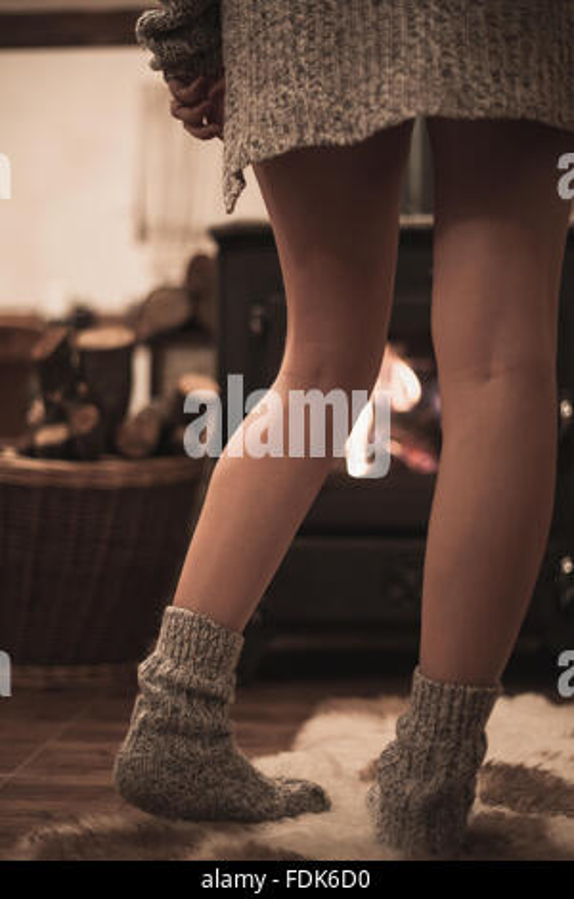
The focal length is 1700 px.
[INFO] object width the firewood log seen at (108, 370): 0.08 m.
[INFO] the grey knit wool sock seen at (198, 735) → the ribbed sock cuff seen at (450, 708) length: 0.26 m.
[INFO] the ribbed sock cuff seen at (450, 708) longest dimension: 0.08 m.
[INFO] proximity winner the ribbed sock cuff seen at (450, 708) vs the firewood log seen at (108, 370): The ribbed sock cuff.
